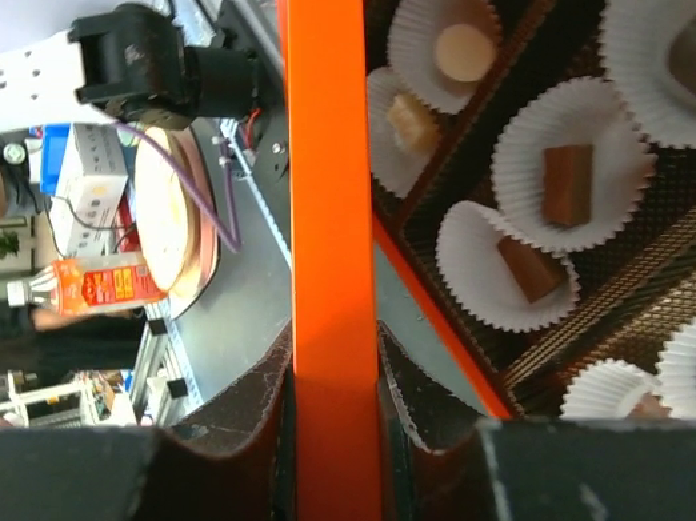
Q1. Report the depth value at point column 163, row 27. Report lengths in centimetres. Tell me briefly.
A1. The camera sees point column 163, row 27 at a depth of 40.9 cm.

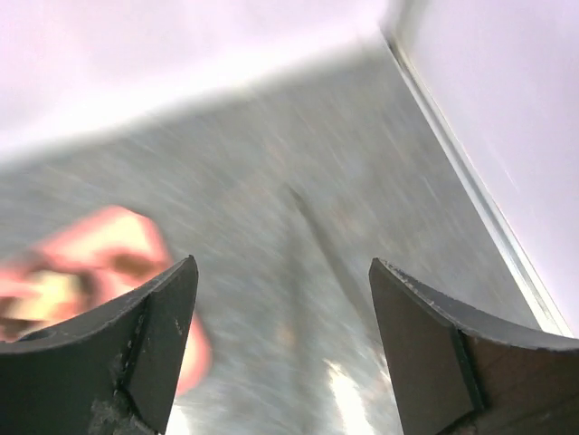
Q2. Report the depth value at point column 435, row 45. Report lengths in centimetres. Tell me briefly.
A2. The camera sees point column 435, row 45 at a depth of 45.9 cm.

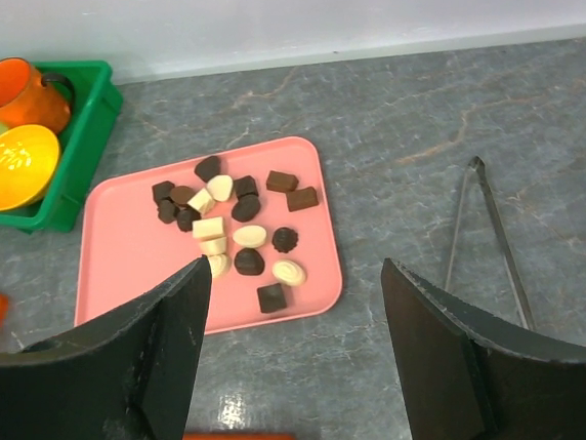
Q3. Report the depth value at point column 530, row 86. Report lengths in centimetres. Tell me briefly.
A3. The camera sees point column 530, row 86 at a depth of 47.6 cm.

